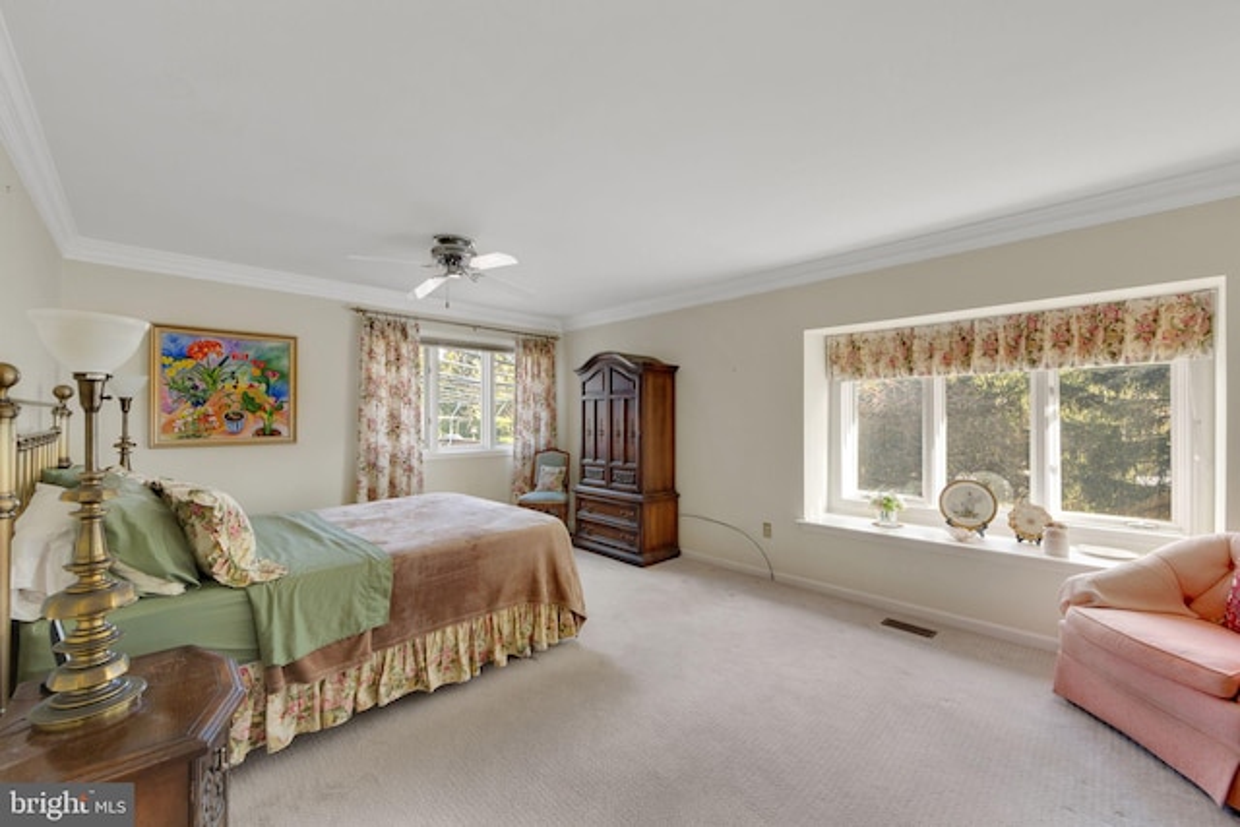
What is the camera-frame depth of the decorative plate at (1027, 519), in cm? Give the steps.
Opposite edges: (1008, 521), (1052, 521)
Physical span parallel to the image plane ≈ 26.8 cm
Apparent span = 1052 - 1008 = 44 px
Focal length ≈ 500 px
Distance from the camera = focal length · physical span / apparent span = 500 · 26.8 / 44 = 304.5 cm
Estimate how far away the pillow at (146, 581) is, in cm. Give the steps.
Opposite edges: (111, 566), (185, 592)
Physical span parallel to the image plane ≈ 26.2 cm
Apparent span = √((185 - 111)² + (592 - 566)²) = 78 px
Distance from the camera = focal length · physical span / apparent span = 500 · 26.2 / 78 = 167.9 cm
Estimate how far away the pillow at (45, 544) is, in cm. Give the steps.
Opposite edges: (44, 483), (35, 621)
Physical span parallel to the image plane ≈ 39.4 cm
Apparent span = √((44 - 35)² + (621 - 483)²) = 138 px
Distance from the camera = focal length · physical span / apparent span = 500 · 39.4 / 138 = 142.8 cm
